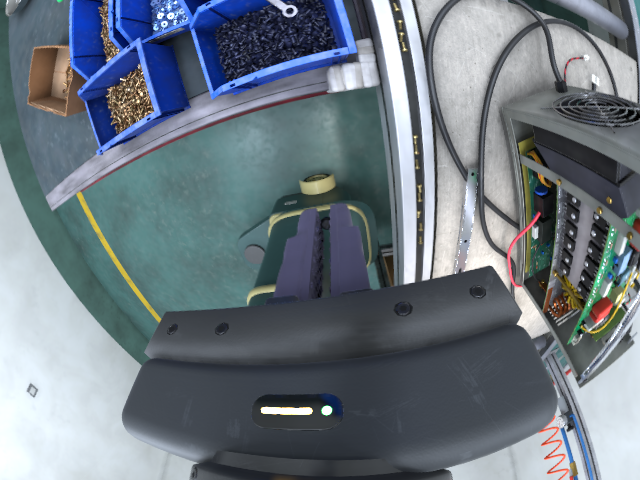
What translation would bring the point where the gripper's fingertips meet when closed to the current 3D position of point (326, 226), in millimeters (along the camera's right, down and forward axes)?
(0, 4, -5)

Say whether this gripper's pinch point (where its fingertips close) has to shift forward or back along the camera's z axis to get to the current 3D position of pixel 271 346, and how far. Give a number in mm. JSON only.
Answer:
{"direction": "back", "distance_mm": 95}

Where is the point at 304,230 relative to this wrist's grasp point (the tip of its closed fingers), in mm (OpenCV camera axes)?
(-12, 7, -25)

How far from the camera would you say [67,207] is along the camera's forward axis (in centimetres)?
122.6

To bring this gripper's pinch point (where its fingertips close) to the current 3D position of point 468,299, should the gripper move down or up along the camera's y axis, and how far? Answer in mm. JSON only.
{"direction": "down", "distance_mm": 27}

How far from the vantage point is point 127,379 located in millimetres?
1666

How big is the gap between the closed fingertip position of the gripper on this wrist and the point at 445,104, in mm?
209

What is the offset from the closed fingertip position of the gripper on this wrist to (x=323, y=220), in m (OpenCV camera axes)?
(-0.002, 0.001, -0.006)

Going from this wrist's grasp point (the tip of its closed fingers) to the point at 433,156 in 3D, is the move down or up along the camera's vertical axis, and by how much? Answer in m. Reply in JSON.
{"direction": "up", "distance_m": 0.085}

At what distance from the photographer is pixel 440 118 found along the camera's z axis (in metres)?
0.225

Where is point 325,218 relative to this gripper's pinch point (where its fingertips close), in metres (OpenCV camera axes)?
(-0.001, -0.001, -0.006)

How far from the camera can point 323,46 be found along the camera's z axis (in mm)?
221

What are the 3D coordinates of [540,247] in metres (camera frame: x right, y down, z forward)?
(0.347, 0.012, 0.282)

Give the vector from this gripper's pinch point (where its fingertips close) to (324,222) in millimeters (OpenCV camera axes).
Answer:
(-2, 2, -6)

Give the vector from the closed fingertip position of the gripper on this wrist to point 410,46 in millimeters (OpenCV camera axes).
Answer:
(90, -188, 38)

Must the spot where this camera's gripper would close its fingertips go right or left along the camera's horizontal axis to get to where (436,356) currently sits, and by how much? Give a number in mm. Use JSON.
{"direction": "right", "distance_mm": 20}

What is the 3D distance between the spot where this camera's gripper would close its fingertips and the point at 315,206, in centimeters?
78.2
